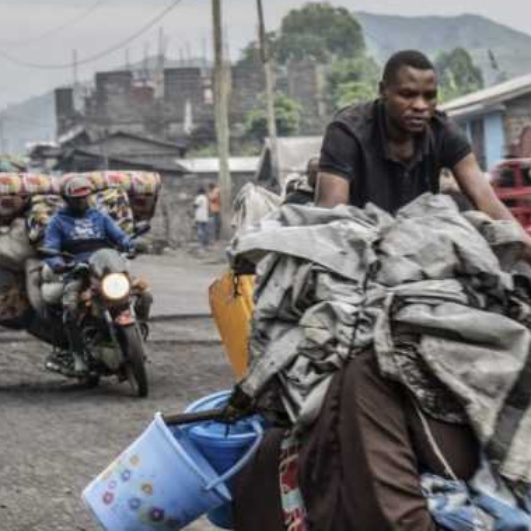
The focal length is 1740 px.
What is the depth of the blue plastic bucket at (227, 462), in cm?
497.7
